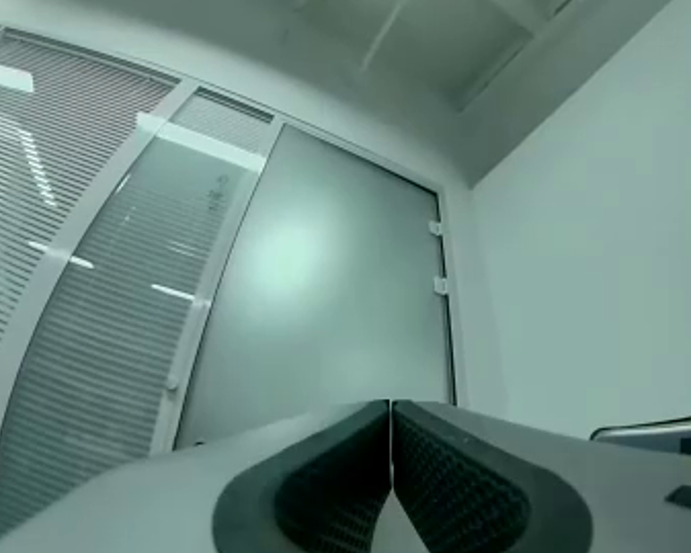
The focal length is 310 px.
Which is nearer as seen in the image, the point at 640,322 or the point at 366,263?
the point at 640,322

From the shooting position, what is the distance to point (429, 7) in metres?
1.725

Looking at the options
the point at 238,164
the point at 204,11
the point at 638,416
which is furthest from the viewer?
the point at 204,11

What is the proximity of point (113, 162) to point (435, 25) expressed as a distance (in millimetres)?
2299

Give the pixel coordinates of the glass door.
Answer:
[318, 287]

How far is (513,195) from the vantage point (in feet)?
4.459

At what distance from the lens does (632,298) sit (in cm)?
73.5

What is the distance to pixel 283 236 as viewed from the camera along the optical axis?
1.068m

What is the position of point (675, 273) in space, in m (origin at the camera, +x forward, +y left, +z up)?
(0.613, -0.960, -0.012)

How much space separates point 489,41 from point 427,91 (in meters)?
0.645

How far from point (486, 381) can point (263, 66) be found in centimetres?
185.9

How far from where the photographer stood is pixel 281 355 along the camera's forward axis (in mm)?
893

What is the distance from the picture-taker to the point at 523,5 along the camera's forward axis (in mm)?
1412

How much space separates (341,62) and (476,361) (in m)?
1.981

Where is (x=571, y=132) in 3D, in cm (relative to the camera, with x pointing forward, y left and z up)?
(108.0, -100.4, 64.8)

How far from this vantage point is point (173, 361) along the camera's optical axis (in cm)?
75.2

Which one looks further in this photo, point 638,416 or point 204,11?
point 204,11

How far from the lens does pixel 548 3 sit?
138.6 centimetres
